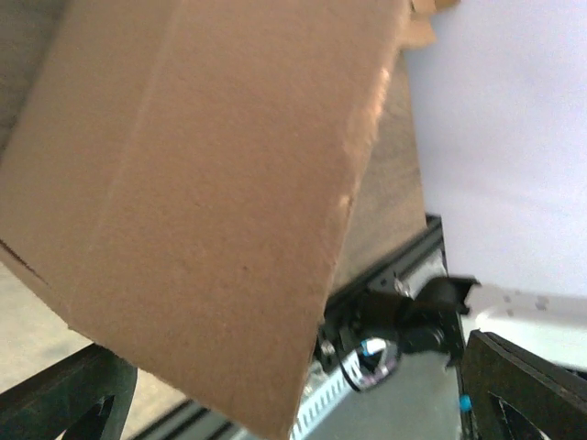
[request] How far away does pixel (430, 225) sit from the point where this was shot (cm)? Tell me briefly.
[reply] 68.0 centimetres from the camera.
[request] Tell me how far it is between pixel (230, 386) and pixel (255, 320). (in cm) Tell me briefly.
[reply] Somewhere around 1.4 centimetres.
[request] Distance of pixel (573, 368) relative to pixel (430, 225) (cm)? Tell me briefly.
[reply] Roughly 38.9 centimetres.
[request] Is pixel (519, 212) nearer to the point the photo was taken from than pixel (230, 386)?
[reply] No.
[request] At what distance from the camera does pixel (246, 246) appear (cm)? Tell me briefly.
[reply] About 8.0 centimetres.
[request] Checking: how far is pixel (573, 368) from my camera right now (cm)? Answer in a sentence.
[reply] The camera is 31.1 centimetres from pixel (573, 368).
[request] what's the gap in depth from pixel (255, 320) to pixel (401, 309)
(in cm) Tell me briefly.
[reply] 35.2 centimetres farther.
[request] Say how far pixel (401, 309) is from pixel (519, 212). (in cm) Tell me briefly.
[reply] Roughly 34.8 centimetres.
